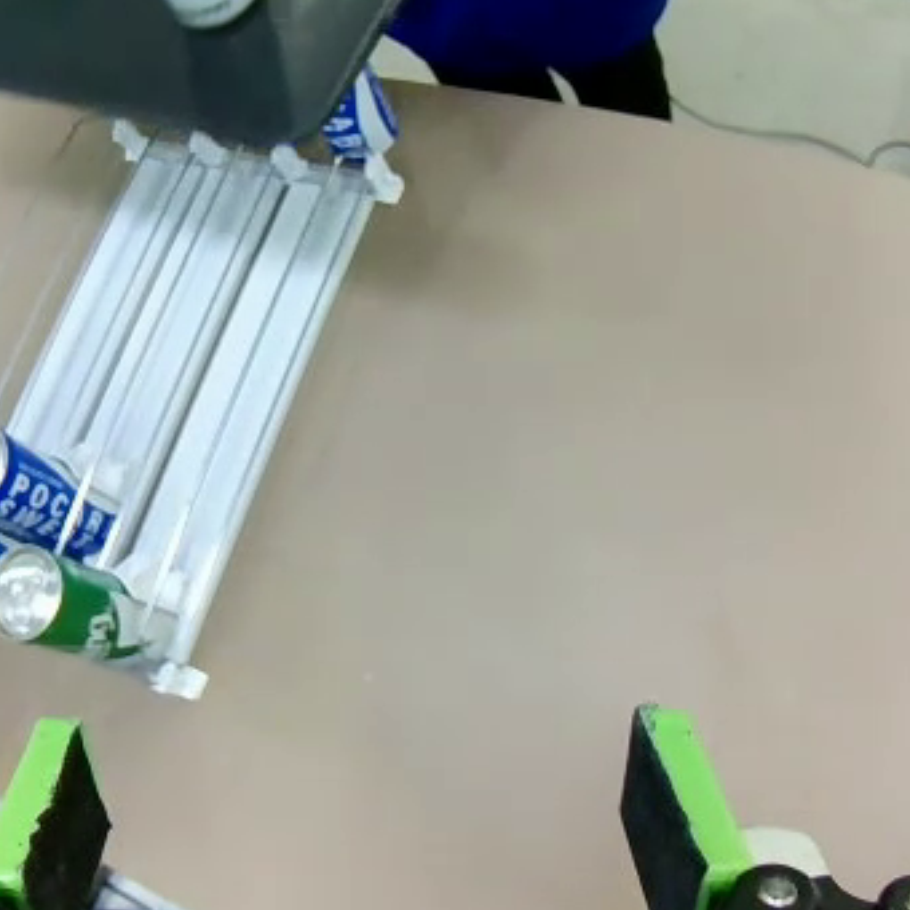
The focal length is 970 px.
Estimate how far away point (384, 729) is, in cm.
55.7
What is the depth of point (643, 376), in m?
0.58
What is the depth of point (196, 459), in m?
0.64
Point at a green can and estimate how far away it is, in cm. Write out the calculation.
Pixel: (52, 603)
Opposite edges: (57, 650), (76, 563)
Size in the image = √((76 - 57)² + (650 - 563)²) = 89 px
Physical size ≈ 4.8 cm
Depth = focal length · physical size / size in the image = 970 · 4.8 / 89 = 52.3 cm
